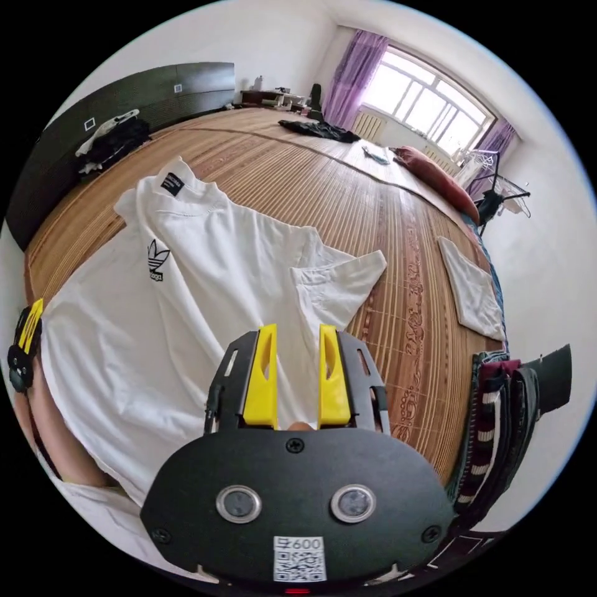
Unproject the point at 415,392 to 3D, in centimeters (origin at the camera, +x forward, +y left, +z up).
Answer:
(26.7, -22.2, -16.1)

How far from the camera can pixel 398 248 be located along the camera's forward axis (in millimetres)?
425

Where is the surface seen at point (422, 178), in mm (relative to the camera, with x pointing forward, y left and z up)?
(821, -847, 872)

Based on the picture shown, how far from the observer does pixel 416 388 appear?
270 mm

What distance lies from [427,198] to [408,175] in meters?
0.282

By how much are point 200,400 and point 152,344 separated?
4.86 inches

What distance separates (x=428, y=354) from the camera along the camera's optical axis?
0.999ft

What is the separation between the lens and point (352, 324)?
310mm

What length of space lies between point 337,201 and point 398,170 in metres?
0.748

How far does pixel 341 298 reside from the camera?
336 mm

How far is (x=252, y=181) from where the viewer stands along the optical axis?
42.8 centimetres

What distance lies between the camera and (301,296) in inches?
12.53

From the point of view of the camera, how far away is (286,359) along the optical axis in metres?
0.268

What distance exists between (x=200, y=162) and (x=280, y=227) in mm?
447

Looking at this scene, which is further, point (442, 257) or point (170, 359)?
point (442, 257)

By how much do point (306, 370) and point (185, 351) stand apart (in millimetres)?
197

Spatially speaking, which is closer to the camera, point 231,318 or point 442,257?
point 231,318

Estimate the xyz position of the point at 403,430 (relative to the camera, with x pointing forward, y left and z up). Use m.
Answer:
(0.234, -0.188, -0.221)

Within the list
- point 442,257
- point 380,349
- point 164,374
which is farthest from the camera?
point 442,257

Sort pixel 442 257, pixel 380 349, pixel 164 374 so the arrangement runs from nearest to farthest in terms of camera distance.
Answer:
pixel 164 374 → pixel 380 349 → pixel 442 257

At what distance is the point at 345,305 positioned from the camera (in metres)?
0.331

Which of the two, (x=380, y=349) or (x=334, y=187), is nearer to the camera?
(x=380, y=349)

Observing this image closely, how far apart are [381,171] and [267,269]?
884 mm
